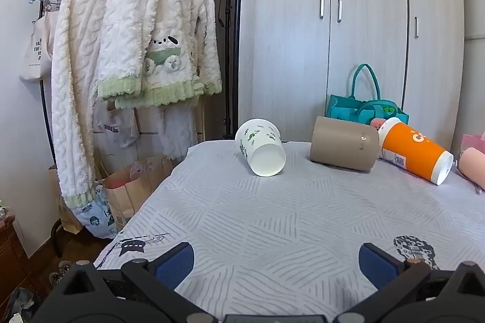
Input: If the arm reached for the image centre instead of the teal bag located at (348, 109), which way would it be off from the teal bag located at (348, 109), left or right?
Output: Left.
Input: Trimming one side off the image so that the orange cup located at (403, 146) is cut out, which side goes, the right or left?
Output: Right.
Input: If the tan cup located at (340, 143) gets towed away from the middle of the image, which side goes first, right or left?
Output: Right.
